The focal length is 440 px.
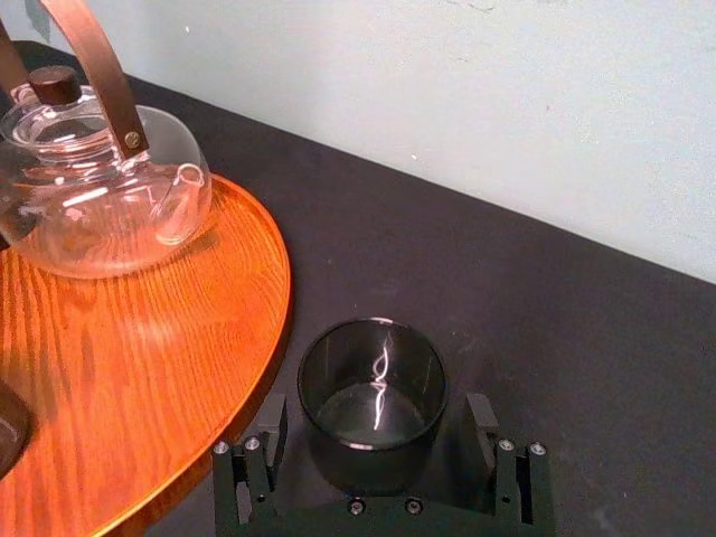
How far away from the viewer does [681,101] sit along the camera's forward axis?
25.9cm

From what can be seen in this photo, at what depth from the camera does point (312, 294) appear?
0.30 meters

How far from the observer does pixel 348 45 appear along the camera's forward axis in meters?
0.37

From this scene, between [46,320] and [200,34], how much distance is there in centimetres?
34.3

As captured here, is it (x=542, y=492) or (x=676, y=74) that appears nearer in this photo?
(x=542, y=492)

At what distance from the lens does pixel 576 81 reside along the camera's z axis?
28.5 centimetres

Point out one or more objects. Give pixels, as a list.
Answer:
- dark cup [9, 430]

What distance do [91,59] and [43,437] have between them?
0.20 metres

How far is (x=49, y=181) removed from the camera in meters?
0.26

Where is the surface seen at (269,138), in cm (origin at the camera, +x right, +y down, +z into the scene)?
(-9.5, -14.2, 45.5)

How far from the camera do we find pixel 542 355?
0.26m

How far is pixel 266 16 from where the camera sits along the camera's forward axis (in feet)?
1.32

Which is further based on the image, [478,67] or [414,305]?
[478,67]

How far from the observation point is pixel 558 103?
299 millimetres

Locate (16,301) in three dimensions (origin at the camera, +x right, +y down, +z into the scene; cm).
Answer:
(-23.0, 1.7, 29.2)

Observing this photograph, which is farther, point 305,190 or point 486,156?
point 305,190

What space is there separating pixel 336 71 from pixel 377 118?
0.06 meters

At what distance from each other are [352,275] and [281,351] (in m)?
0.08
